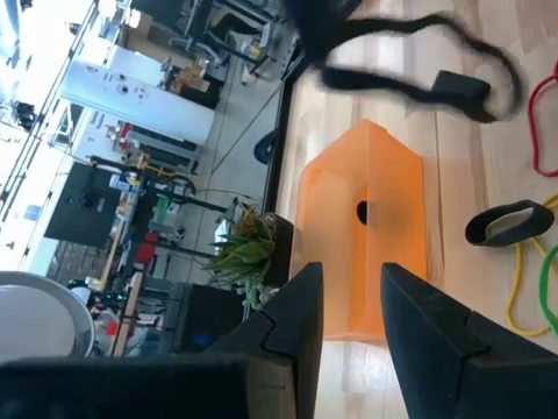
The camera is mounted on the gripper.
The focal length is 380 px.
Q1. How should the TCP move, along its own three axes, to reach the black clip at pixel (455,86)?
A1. right: 0.10 metres / up: 0.05 metres / forward: 0.24 metres

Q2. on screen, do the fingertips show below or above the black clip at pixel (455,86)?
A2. below

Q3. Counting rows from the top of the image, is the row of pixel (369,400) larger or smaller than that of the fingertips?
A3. larger

